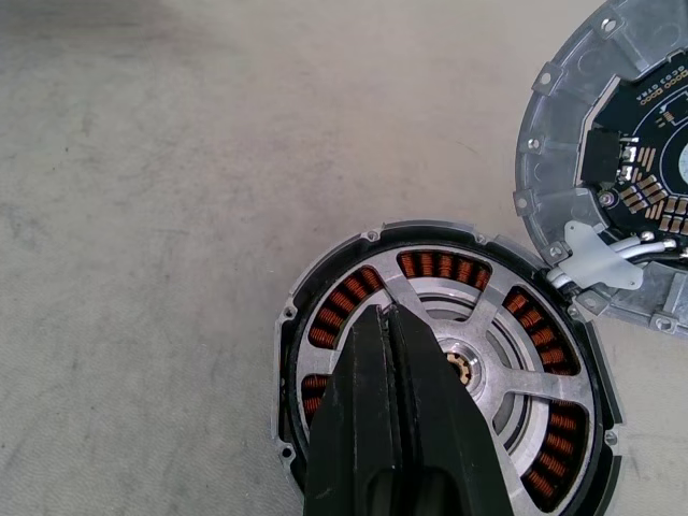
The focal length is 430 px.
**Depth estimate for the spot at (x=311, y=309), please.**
Roughly 103 millimetres from the viewpoint.

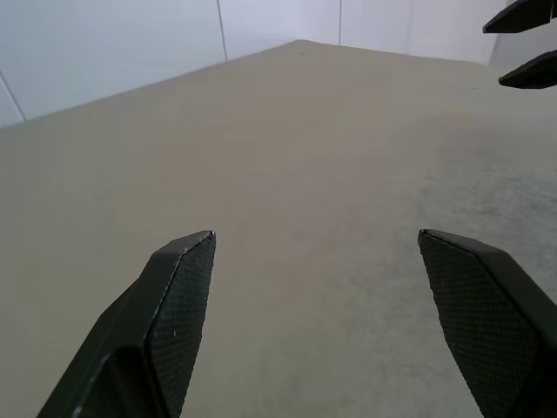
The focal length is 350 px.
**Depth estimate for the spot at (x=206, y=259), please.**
Roughly 94 millimetres from the viewpoint.

